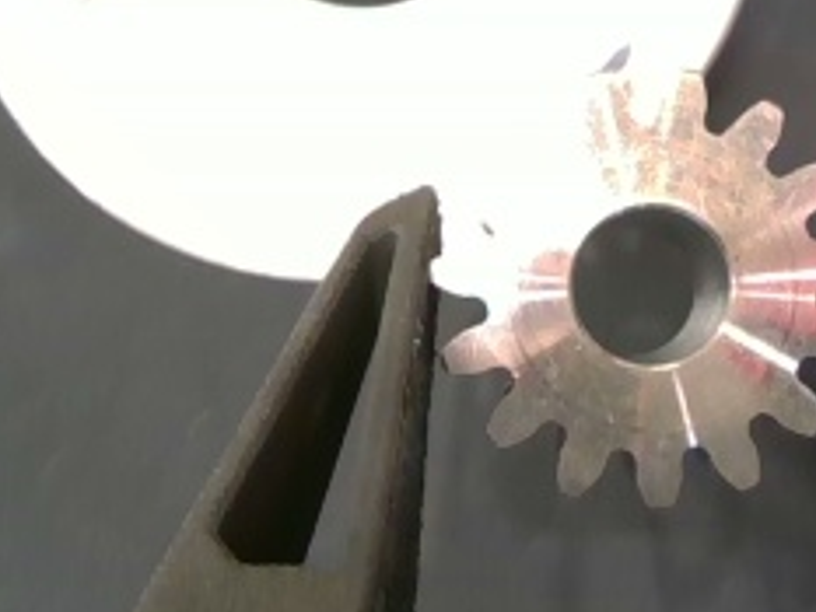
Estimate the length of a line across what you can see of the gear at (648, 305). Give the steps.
Physical size ≈ 4.0 cm
Opposite edges: (494, 438), (813, 165)
Size in pixels = sqrt((813 - 494)^2 + (438 - 165)^2) = 420 px
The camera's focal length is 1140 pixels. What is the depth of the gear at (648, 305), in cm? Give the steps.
Distance from the camera = focal length * physical size / size in pixels = 1140 * 4.0 / 420 = 10.9 cm
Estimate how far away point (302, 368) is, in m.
0.091
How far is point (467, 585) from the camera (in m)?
0.191
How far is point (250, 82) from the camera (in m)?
0.193
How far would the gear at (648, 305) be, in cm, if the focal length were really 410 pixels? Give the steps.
Distance from the camera = focal length * physical size / size in pixels = 410 * 4.0 / 420 = 3.9 cm
